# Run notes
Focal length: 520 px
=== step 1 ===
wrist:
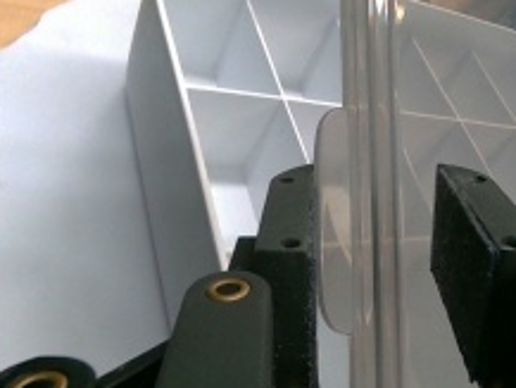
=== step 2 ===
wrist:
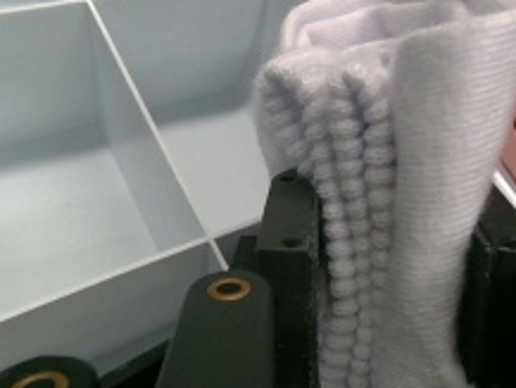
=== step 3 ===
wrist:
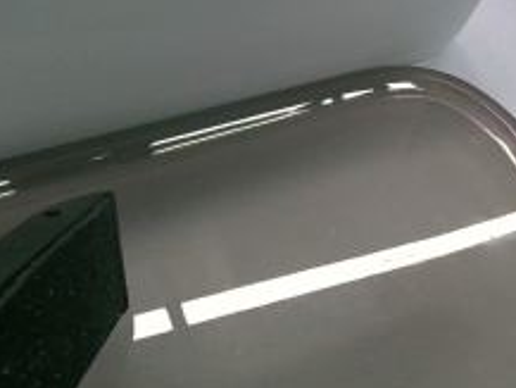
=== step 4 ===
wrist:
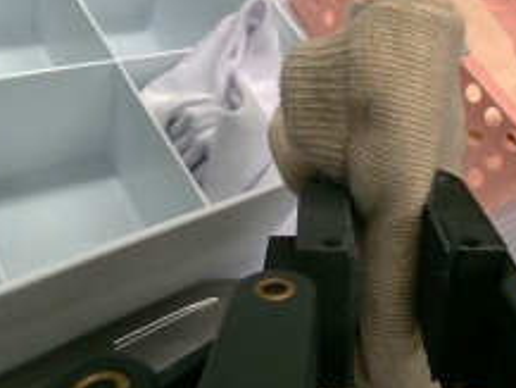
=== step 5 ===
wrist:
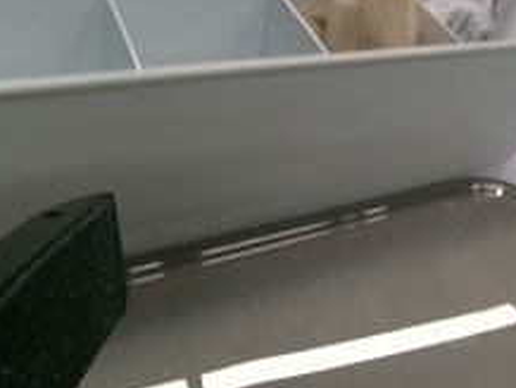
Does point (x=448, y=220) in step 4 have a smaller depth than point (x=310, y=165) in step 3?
yes
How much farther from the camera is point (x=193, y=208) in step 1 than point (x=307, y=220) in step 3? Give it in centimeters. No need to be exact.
6 cm
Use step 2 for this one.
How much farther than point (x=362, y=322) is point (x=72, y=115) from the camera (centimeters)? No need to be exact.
9 cm
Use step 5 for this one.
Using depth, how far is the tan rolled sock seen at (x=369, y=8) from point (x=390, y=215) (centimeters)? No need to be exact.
8 cm
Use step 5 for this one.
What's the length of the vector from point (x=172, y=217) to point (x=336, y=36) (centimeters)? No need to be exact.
8 cm
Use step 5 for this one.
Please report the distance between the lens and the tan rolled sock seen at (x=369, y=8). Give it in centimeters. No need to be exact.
17 cm
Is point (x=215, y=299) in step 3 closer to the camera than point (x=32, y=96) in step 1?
yes
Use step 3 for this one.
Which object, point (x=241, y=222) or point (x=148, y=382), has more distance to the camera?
point (x=241, y=222)
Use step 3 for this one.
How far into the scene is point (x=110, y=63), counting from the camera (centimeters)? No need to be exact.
11 cm
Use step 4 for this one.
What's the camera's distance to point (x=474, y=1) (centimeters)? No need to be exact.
38 cm
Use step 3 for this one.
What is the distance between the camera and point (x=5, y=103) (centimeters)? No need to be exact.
11 cm
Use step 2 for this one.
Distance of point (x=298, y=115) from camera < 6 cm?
no
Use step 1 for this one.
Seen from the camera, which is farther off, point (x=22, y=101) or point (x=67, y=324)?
point (x=22, y=101)
